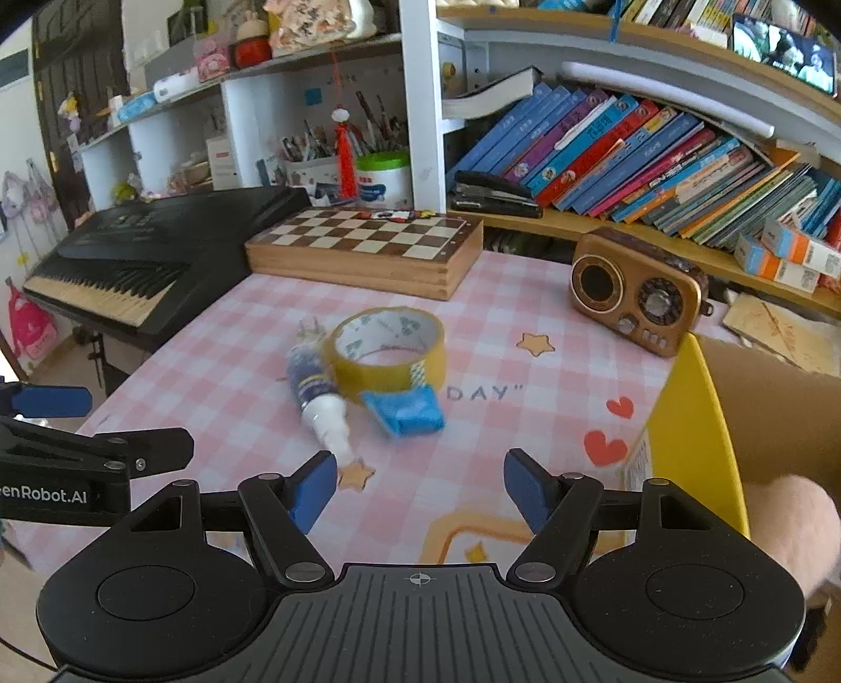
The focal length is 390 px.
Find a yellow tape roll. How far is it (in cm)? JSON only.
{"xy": [381, 349], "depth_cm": 35.1}
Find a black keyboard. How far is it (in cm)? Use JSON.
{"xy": [138, 271], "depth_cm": 51.6}
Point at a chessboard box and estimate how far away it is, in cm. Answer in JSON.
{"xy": [430, 278], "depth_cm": 39.7}
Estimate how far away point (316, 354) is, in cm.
30.3
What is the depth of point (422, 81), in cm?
38.7
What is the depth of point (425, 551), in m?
0.209
